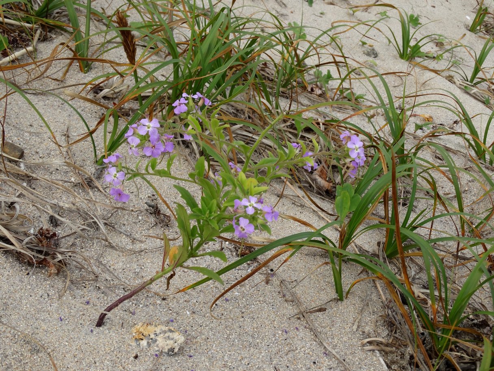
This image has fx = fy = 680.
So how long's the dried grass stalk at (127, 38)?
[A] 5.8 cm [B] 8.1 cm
A
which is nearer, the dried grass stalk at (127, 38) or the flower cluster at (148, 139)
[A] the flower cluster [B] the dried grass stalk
A
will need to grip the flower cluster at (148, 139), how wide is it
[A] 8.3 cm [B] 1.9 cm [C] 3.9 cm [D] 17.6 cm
C
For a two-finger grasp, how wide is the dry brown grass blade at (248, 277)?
0.4 cm
